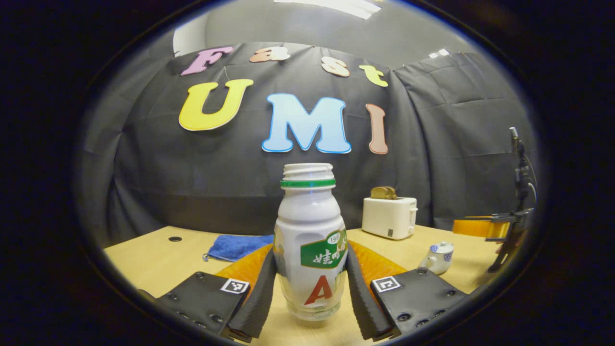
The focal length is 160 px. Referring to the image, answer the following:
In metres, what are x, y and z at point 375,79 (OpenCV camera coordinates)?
(0.480, -0.816, 0.859)

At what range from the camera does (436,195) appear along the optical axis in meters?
0.731

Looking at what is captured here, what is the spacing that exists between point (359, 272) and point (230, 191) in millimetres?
582

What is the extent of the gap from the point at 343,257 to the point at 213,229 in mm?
642

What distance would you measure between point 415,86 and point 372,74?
0.387 meters

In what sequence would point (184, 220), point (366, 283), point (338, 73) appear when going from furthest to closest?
point (338, 73) > point (184, 220) > point (366, 283)

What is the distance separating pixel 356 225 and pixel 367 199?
16.4 centimetres

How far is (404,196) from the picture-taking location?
79.0 centimetres

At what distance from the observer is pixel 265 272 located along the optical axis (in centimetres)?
8.3

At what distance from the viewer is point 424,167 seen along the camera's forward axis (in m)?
0.788

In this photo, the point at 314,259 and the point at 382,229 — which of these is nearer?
the point at 314,259

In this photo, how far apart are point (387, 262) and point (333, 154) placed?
23.51 inches

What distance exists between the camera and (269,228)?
582 mm

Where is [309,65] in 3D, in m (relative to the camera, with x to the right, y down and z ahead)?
(-0.009, -0.734, 0.689)

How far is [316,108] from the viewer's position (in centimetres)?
65.0

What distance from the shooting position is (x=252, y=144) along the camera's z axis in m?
0.568

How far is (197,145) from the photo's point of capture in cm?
51.1

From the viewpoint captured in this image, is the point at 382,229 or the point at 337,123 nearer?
the point at 382,229

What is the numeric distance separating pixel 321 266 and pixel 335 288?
0.123ft

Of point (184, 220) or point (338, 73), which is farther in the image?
point (338, 73)

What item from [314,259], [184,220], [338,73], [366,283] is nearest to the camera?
[366,283]

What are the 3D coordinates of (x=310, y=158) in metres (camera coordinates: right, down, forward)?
(-0.004, -0.081, 0.627)

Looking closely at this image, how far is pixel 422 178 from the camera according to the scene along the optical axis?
0.787m
